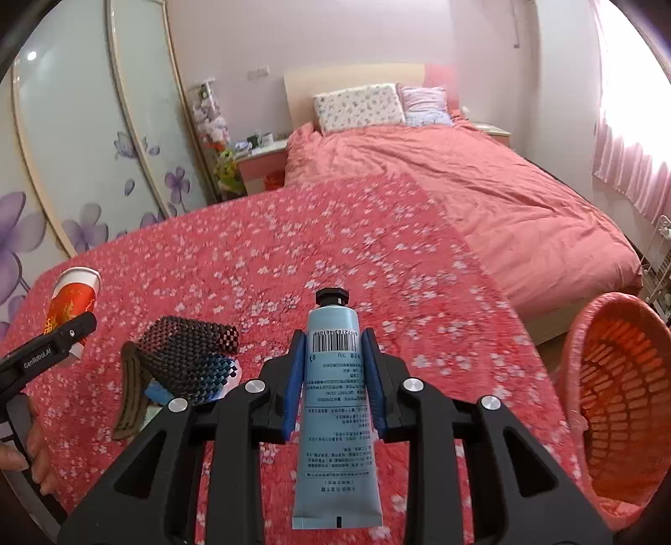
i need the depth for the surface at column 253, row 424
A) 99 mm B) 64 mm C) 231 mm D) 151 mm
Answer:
B) 64 mm
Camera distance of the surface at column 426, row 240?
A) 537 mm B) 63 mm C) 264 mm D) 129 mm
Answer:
C) 264 mm
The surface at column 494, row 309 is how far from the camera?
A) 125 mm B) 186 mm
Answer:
B) 186 mm
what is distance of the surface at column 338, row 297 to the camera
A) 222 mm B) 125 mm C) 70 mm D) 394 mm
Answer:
B) 125 mm
